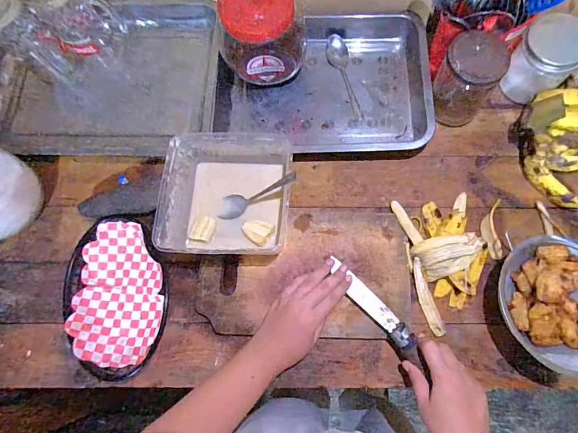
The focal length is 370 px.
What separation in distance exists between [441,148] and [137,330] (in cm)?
52.4

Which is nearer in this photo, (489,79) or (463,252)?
(489,79)

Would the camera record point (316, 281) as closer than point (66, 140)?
Yes

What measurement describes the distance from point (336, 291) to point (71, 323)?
0.351 metres

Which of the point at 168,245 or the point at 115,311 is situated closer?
the point at 168,245

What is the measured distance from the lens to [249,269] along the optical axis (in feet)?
1.781

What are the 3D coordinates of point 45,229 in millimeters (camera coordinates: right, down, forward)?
(-356, 19, 596)

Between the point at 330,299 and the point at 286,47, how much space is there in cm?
37.1

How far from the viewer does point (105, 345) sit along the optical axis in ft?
1.751

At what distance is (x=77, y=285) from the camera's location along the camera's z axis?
0.555 m

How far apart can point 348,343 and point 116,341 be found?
31.9 centimetres

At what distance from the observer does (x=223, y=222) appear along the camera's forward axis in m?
0.560

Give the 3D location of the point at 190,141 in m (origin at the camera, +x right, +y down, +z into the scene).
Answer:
(-0.137, -0.107, 0.546)

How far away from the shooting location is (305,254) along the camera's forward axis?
21.20 inches

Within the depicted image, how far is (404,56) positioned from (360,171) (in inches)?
8.74

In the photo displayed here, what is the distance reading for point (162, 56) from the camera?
661 mm

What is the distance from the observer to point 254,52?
0.539m

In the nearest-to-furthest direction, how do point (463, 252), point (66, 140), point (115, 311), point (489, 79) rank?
point (489, 79) → point (463, 252) → point (115, 311) → point (66, 140)

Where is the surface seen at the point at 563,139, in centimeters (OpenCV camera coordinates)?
(41.8, -11.8, 51.7)

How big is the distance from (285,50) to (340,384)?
48.6 centimetres

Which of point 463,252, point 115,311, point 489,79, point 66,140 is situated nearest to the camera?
point 489,79

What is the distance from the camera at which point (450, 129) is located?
0.568m

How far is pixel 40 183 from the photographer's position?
1.971 ft
